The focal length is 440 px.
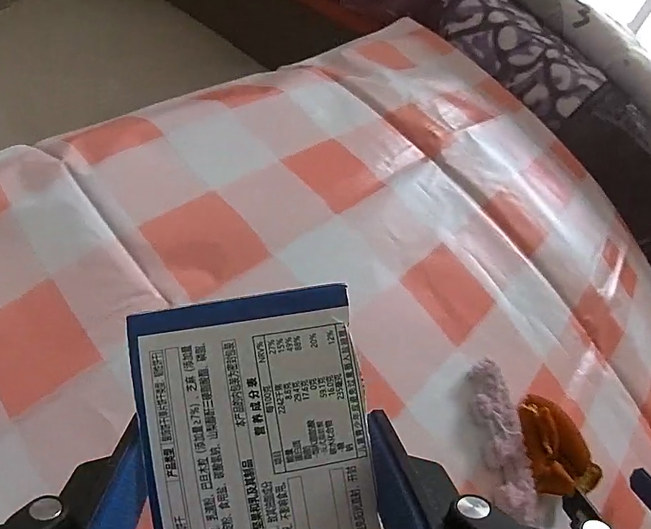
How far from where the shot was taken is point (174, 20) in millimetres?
899

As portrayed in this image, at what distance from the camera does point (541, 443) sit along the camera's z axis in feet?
0.763

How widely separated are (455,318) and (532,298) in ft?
0.285

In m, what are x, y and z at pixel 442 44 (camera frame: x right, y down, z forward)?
(0.164, -0.294, 0.528)

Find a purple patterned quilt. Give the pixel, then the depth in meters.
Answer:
[521, 18], 0.530 meters

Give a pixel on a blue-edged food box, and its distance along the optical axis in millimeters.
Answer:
(259, 471), 93 millimeters

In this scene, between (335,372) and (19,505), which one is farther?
(19,505)

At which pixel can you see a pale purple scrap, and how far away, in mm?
(496,428), 237 mm

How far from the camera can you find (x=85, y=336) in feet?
0.633

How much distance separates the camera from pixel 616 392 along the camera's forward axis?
0.304 m

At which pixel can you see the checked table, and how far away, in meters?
[54, 341], 0.185 meters

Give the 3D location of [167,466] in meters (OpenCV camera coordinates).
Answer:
(-0.036, 0.047, 0.090)

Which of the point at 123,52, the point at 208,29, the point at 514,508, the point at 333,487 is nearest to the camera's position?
the point at 333,487

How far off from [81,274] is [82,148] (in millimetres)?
98

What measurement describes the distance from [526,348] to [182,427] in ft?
0.871

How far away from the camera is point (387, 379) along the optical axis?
0.784ft

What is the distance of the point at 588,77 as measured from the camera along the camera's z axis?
488 millimetres

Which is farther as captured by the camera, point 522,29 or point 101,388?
point 522,29

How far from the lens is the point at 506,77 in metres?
0.521

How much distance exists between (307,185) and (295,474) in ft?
0.747

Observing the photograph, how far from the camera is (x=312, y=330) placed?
0.112 metres
